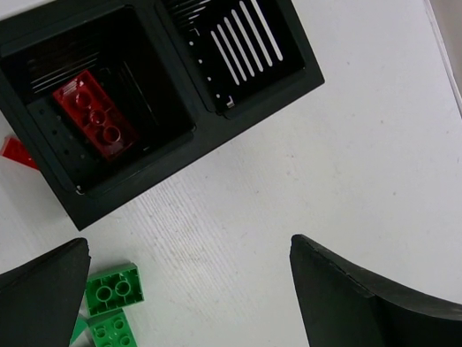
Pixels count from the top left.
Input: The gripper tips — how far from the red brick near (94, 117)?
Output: About 170mm.
